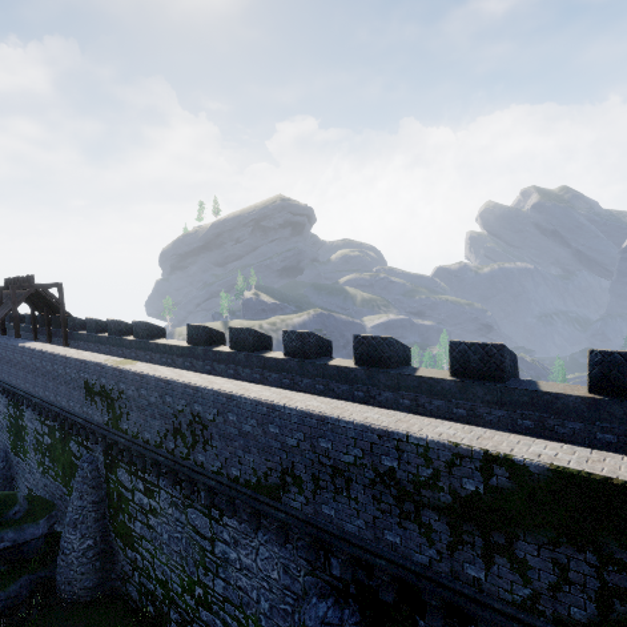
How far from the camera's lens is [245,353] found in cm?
1638

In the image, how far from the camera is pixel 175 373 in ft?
43.8

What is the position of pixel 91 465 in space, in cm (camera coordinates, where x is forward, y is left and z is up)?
(1777, 981, -667)

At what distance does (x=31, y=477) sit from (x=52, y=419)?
23.1 feet

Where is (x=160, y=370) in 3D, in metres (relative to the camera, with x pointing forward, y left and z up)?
(13.84, 5.18, -1.92)

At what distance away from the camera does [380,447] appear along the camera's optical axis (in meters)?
8.31

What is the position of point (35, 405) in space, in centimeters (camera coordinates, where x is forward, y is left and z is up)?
(2159, 1508, -497)

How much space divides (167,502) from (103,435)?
4515mm

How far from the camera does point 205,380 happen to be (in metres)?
12.3

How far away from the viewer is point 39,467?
2312 centimetres

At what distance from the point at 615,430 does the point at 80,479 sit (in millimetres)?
18973

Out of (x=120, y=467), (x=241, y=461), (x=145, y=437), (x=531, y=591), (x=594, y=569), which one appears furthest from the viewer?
(x=120, y=467)

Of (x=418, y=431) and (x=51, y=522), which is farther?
(x=51, y=522)

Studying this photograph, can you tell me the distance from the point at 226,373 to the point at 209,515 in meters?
5.73

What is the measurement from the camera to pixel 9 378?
23462 millimetres

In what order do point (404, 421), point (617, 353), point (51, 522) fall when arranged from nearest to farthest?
1. point (404, 421)
2. point (617, 353)
3. point (51, 522)

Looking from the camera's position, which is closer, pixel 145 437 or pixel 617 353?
pixel 617 353

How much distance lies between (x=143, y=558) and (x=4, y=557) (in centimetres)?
752

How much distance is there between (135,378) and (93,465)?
6781 mm

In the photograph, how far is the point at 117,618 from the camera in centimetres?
1627

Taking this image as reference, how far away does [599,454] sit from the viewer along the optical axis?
6.89 metres

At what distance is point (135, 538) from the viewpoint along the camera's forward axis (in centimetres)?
1628

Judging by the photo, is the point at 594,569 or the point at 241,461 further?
the point at 241,461
